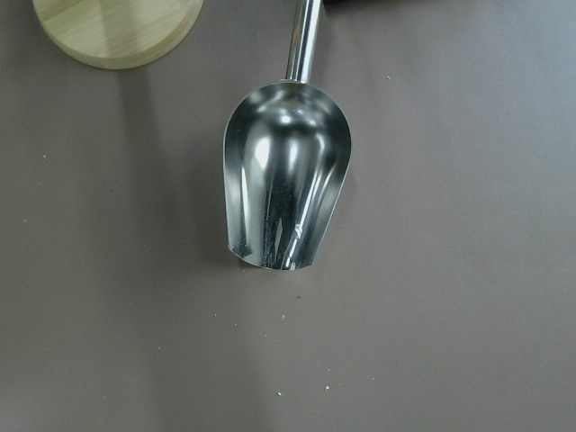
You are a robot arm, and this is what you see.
The metal scoop at 286,175 has a depth from the camera of 323mm.
The straight-line distance between the metal scoop at 286,175 and the point at 464,237 is 157mm.
The distance from the camera to the point at 178,40 is 359mm.
The point at 228,280 is at a depth of 349mm.
Looking through the camera, the point at 252,30 is about 359mm away.
